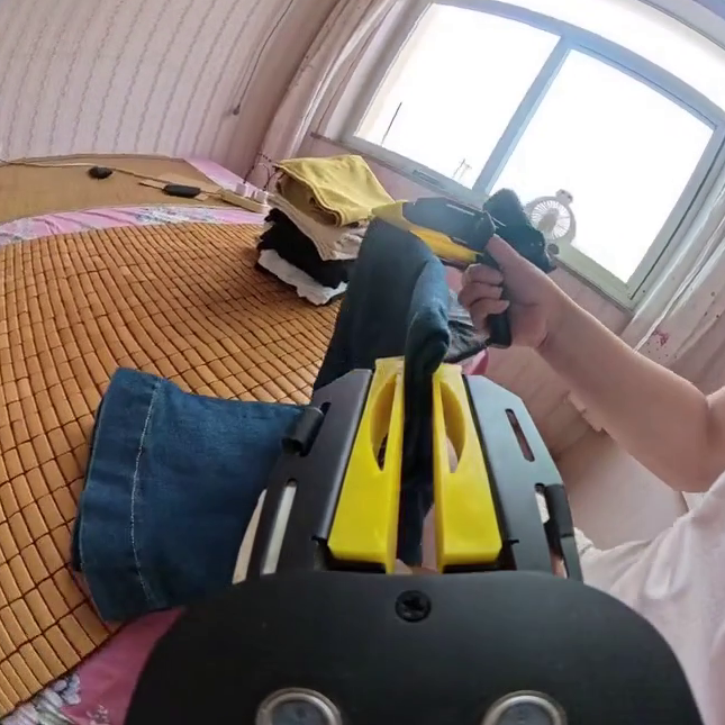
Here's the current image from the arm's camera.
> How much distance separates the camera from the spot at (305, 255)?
around 806 millimetres
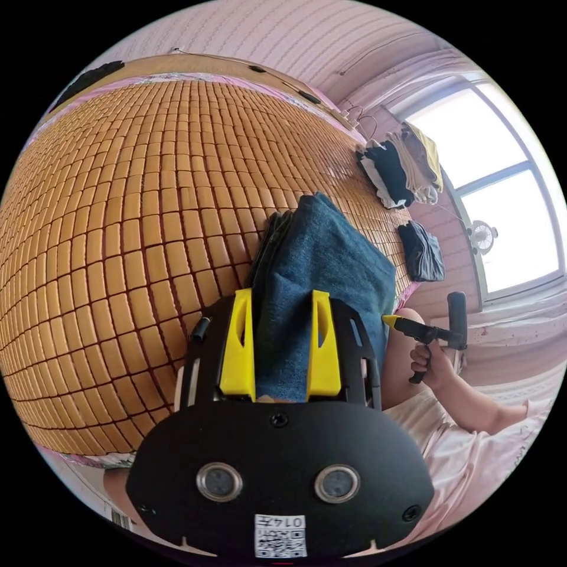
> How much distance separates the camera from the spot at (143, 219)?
around 144 millimetres
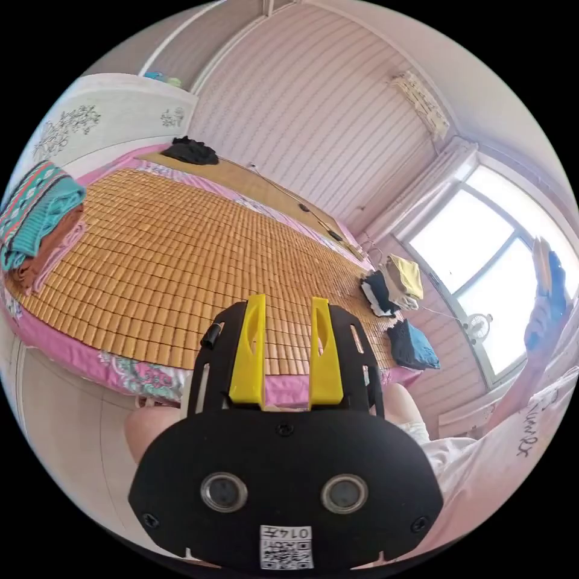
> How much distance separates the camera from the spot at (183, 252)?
around 454 millimetres
